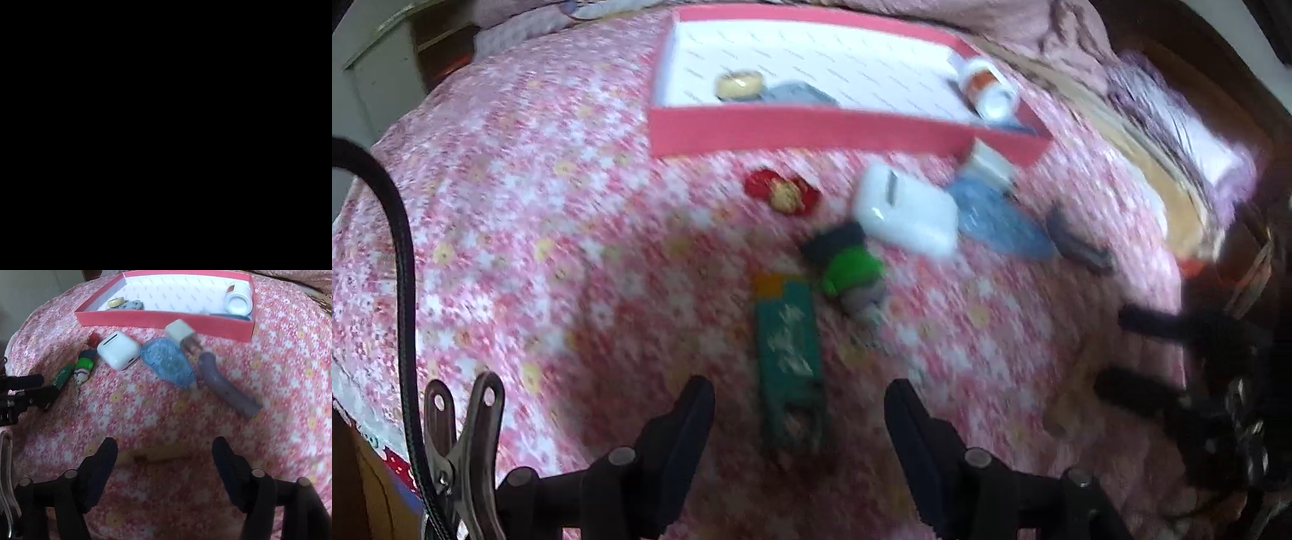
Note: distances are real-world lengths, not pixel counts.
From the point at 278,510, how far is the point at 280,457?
45 millimetres

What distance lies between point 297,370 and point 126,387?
19.6 cm

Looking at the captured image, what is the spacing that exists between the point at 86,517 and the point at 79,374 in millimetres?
156

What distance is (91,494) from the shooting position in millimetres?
69

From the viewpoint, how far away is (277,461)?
11.5 centimetres

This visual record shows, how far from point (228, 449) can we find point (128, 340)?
0.159m

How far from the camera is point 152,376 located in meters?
0.181

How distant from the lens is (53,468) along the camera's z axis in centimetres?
14.4

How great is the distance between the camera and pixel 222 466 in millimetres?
89

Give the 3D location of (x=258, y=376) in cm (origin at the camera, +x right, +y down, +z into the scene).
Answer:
(9.5, -2.9, 15.6)

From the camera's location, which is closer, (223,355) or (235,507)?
(235,507)

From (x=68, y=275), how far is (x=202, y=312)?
1.608 metres

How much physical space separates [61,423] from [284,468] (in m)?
0.229

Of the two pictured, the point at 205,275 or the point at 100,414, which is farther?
the point at 205,275

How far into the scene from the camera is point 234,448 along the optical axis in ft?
0.430

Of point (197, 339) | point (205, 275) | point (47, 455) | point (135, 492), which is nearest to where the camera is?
point (135, 492)

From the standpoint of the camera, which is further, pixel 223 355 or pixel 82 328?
pixel 82 328

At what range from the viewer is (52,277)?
39.33 inches

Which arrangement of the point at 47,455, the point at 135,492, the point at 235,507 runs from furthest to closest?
the point at 47,455, the point at 135,492, the point at 235,507

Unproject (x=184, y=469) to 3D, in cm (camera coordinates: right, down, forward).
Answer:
(1.4, 5.2, 13.1)

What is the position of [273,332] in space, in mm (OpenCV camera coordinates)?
(144, -95, 180)

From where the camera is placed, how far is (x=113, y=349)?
184mm

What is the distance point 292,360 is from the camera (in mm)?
155
